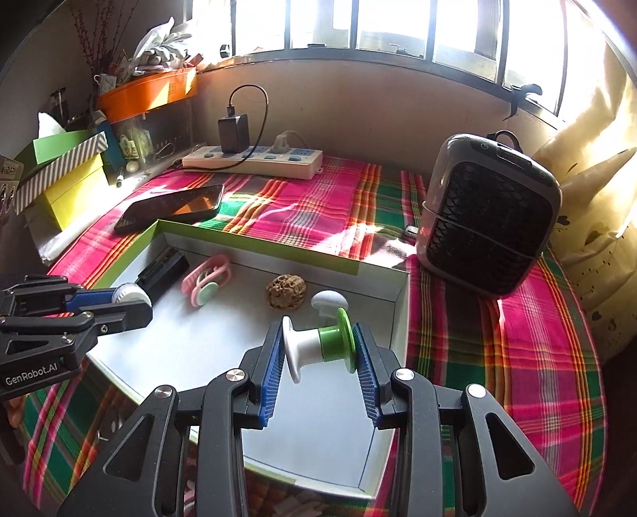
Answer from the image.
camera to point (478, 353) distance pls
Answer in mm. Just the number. 156
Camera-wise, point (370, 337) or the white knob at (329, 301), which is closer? point (370, 337)
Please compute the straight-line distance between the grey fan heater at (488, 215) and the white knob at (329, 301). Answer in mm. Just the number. 137
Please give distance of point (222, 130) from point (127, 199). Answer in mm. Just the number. 204
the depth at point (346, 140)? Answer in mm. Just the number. 431
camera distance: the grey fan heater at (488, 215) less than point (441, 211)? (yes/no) Yes.
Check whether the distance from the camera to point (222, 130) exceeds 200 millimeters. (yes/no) Yes.
